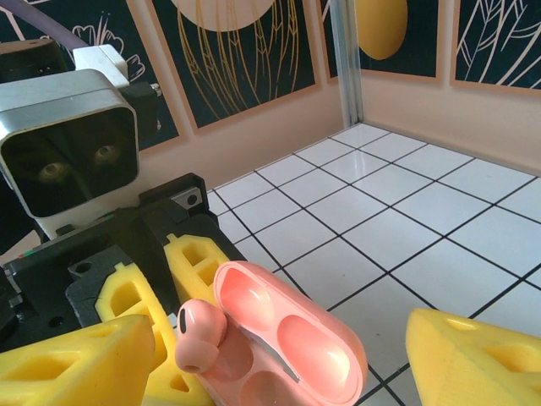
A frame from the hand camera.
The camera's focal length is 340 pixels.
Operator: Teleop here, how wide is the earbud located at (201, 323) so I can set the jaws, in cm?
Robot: ~1.4 centimeters
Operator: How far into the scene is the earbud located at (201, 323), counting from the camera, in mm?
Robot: ~102 millimeters
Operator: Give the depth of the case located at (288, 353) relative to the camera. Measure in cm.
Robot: ~9.7 centimeters
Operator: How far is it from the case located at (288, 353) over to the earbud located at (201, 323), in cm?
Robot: ~2.8 centimeters
